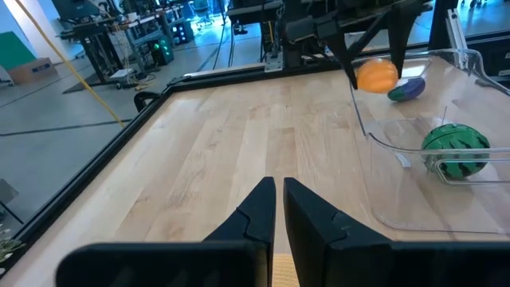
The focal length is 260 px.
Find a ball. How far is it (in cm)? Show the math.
Pixel: (378, 72)
Opposite edges: (377, 59), (377, 92)
Size in the image = 92 - 59 = 33 px
Real size ~ 3.9 cm
Depth = focal length * real size / size in the image = 260 * 3.9 / 33 = 30.7 cm
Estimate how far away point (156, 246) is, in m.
0.035
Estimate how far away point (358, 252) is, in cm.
4.6
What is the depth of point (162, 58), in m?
4.059
